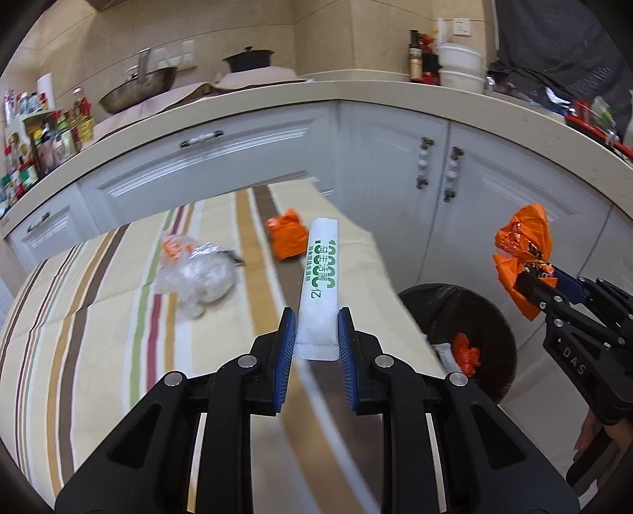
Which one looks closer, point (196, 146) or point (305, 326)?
point (305, 326)

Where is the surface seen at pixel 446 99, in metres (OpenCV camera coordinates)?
(0.229, -0.280, 0.325)

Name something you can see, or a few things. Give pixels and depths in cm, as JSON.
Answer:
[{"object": "orange bag", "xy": [526, 241], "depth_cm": 14.3}, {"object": "beige counter", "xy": [356, 95], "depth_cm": 54.4}, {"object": "white sachet", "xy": [321, 285], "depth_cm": 13.4}]

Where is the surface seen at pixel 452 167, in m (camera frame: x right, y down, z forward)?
(0.252, -0.166, 0.386)

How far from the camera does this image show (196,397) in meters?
0.063

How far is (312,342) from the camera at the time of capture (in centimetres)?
11.6

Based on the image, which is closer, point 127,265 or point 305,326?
point 305,326

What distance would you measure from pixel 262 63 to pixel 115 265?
2.690 ft

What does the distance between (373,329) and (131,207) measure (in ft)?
2.254

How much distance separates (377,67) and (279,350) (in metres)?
0.957

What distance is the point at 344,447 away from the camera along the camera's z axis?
0.117m

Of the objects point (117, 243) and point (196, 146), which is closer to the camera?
point (117, 243)

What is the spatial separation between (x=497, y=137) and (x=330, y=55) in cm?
76.2

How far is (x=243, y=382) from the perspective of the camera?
0.227 feet

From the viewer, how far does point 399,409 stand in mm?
55

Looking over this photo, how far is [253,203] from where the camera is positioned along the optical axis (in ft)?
1.211

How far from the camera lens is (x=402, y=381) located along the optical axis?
0.218 feet

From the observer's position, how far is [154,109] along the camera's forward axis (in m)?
0.464
